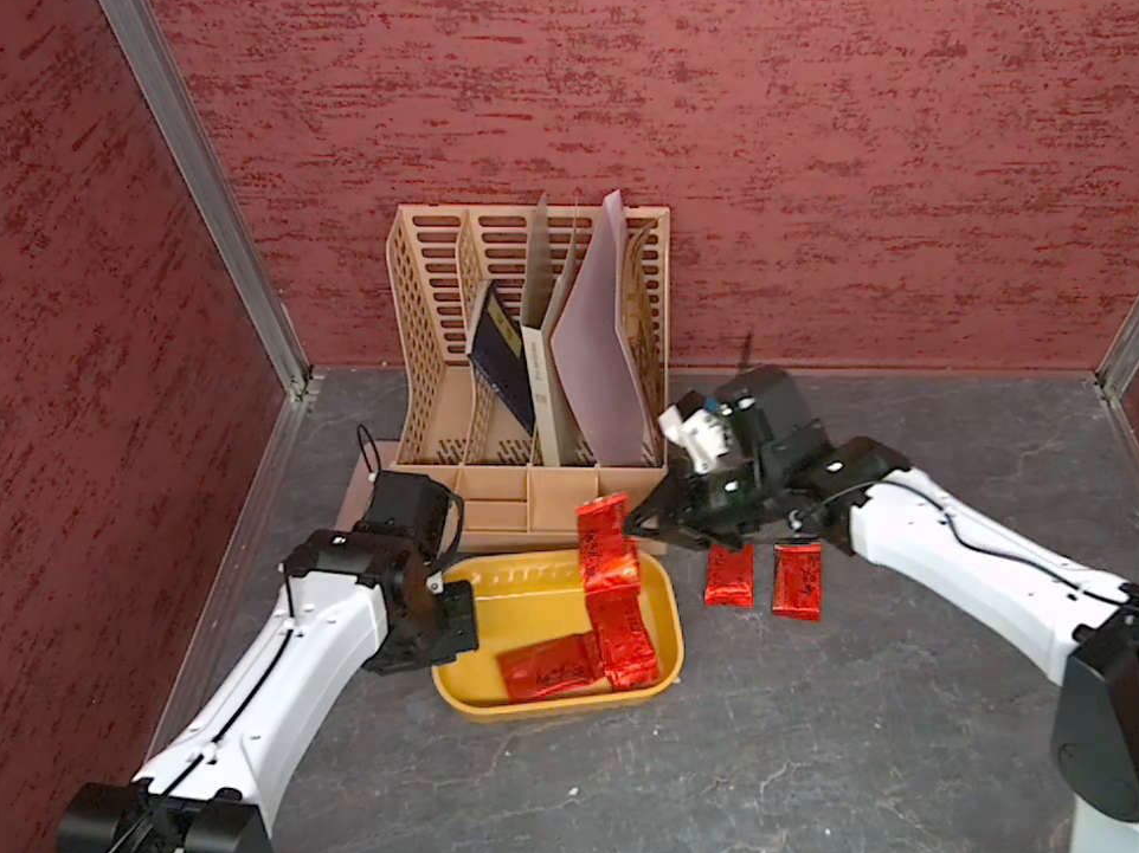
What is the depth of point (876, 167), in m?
1.014
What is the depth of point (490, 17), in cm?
88.0
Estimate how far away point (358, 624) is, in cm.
56.1
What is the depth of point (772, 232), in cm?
108.8
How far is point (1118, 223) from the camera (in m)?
1.080
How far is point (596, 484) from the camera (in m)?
1.001
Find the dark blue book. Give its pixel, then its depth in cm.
(499, 349), 101.6 cm
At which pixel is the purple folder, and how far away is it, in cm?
(592, 349), 96.7 cm
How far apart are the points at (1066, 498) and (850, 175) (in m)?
0.496
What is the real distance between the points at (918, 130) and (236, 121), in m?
0.777
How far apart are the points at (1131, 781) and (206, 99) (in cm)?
107.8
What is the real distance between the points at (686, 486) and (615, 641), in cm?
23.1
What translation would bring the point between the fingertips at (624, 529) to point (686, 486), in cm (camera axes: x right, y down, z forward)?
5.8, -4.4, -7.6
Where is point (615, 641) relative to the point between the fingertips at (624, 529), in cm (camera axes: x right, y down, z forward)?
-1.3, 12.3, 6.7
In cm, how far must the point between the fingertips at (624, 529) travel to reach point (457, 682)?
23.5
